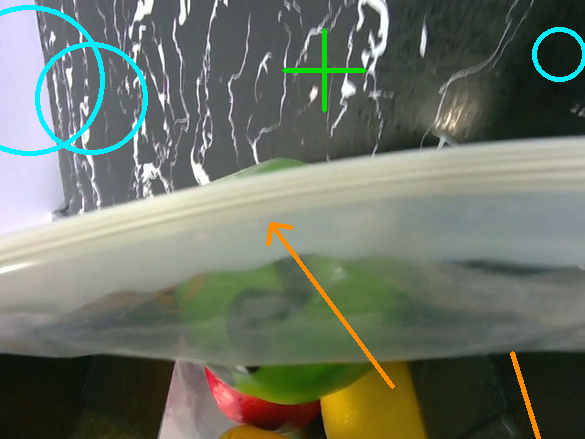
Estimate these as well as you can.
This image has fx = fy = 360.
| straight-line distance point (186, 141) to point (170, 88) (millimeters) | 41 |
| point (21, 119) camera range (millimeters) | 487 |
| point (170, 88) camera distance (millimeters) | 267 |
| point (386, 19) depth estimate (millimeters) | 151 |
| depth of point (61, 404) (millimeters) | 65 |
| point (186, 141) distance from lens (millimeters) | 272 |
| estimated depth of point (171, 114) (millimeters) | 276 |
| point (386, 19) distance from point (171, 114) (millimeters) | 184 |
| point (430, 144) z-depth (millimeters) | 152 |
